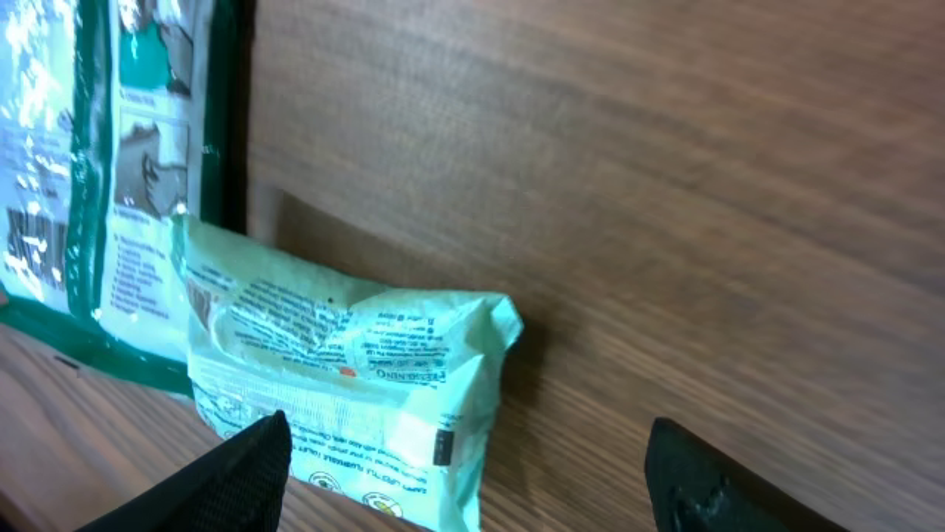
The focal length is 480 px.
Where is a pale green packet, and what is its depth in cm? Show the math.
Position in the image: (335, 348)
Edges: (300, 477), (350, 278)
Span in pixels = √((350 - 300)² + (477 - 278)²) = 205 px
Physical span ≈ 6.2 cm
Distance from the camera = focal length × physical span / span in pixels = 480 × 6.2 / 205 = 14.5 cm
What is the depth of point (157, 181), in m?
0.180
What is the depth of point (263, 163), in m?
0.176
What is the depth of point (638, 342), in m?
0.134
